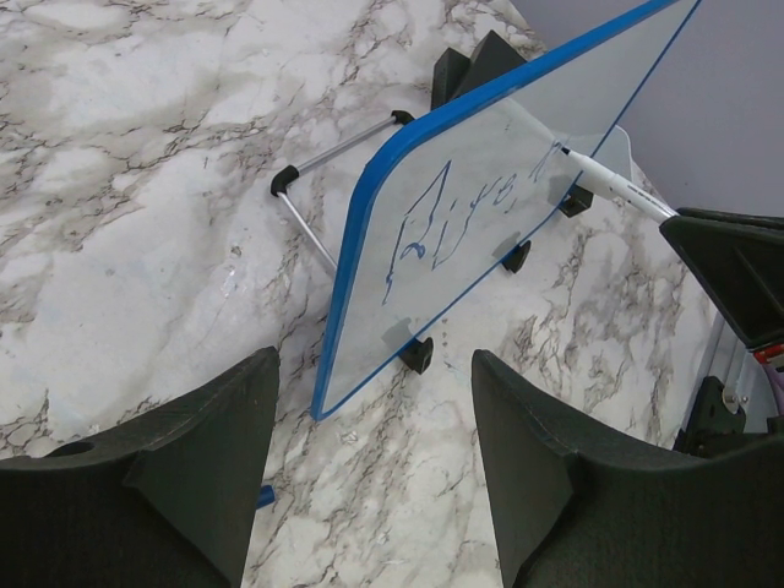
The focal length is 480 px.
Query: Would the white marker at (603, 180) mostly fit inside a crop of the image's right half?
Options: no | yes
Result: yes
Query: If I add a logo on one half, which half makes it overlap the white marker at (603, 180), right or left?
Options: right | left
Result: right
